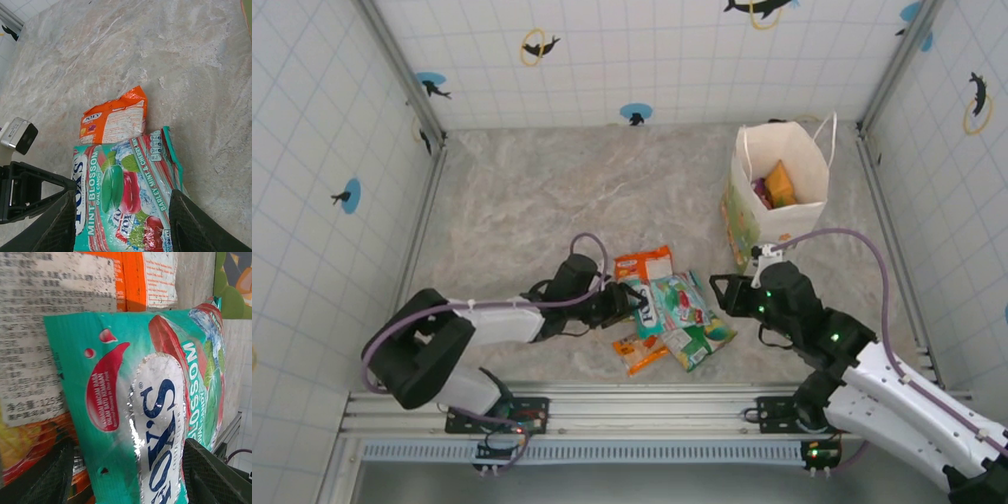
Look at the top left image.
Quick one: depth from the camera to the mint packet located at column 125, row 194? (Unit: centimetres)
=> 21.4 cm
